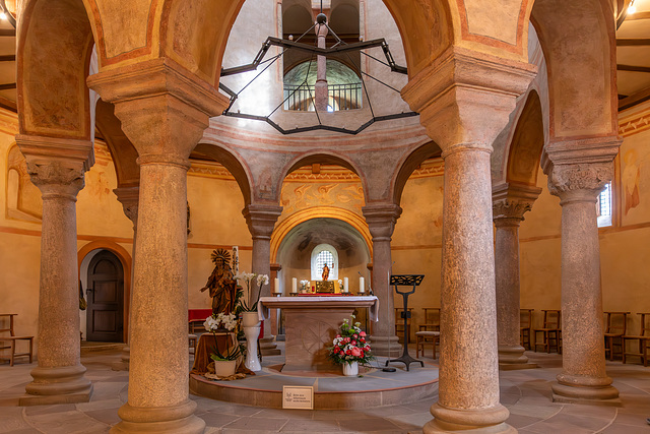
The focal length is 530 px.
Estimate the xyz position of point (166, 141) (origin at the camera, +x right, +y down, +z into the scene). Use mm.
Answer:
(-1537, -727, 5102)

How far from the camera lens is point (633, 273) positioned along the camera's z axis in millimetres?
12273

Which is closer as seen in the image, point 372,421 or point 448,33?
point 448,33

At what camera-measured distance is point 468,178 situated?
4.82 metres

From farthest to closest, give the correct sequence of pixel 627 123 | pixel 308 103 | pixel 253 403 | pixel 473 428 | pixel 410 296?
pixel 308 103
pixel 410 296
pixel 627 123
pixel 253 403
pixel 473 428

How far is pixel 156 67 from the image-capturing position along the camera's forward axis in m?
4.96

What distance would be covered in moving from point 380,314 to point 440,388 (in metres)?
7.55

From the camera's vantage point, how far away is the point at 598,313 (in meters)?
6.79

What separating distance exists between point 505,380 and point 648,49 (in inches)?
288

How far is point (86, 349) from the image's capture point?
1397cm

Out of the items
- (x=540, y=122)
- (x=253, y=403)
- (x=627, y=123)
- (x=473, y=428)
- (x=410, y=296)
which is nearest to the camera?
(x=473, y=428)

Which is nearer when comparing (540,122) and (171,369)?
(171,369)

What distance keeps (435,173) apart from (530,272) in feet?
14.5

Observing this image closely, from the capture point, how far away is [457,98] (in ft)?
15.7

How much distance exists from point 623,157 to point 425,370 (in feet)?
26.1

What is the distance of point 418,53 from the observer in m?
5.56

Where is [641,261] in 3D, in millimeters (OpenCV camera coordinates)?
(7252, 1024, 12094)

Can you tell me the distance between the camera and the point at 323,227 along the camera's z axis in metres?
19.8

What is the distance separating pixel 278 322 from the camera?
18.9 m

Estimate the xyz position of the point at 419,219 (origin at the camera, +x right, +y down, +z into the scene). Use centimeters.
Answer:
(310, 7, 1723)

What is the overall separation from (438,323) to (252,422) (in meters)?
10.3

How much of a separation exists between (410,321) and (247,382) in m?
9.88

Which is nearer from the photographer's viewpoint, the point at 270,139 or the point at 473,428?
the point at 473,428
